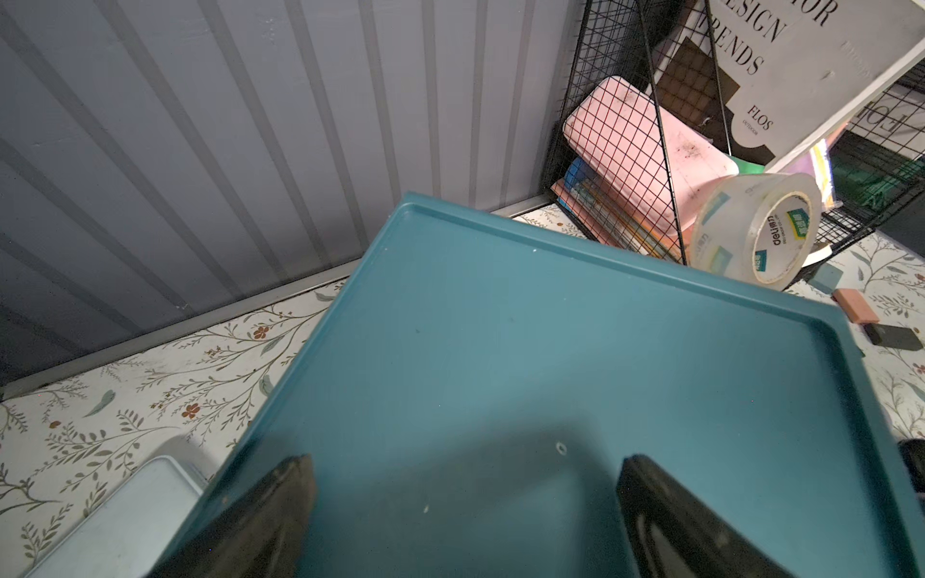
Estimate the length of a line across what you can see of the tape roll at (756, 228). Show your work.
Real size ≈ 11.5 cm
Edge pixels: (700, 208), (814, 238)
Size in pixels = √((814 − 700)² + (238 − 208)²) = 118 px
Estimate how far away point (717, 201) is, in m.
0.306
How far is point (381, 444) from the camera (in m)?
0.104
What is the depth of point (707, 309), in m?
0.138
